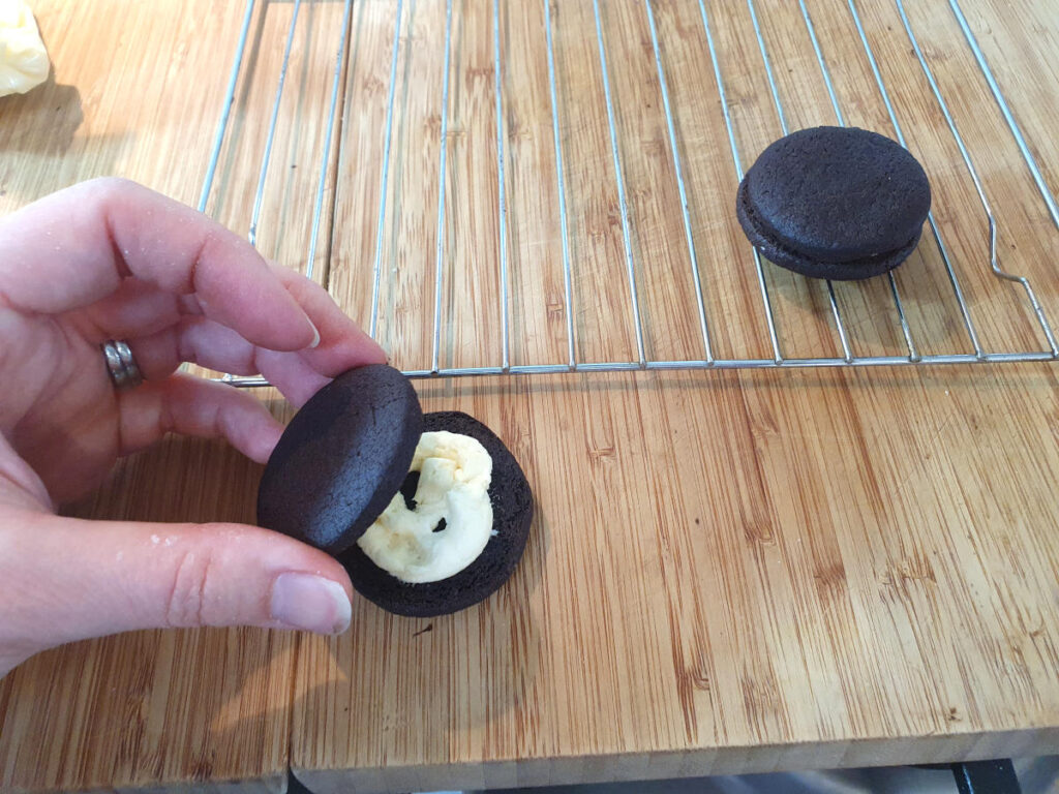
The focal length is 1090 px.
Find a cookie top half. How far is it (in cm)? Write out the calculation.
Position in the image: (837, 194)
Edges: (739, 190), (930, 200)
Apparent span = √((930 - 739)² + (200 - 190)²) = 191 px
Physical span ≈ 5.3 cm
Depth = focal length × physical span / apparent span = 1090 × 5.3 / 191 = 30.2 cm
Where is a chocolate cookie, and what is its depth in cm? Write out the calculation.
Position in the image: (485, 565)
Edges: (400, 613), (517, 460)
Apparent span = √((517 - 400)² + (613 - 460)²) = 193 px
Physical span ≈ 4.6 cm
Depth = focal length × physical span / apparent span = 1090 × 4.6 / 193 = 26.0 cm
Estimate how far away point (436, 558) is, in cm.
25.7
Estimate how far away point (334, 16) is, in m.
0.39
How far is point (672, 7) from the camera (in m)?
0.39
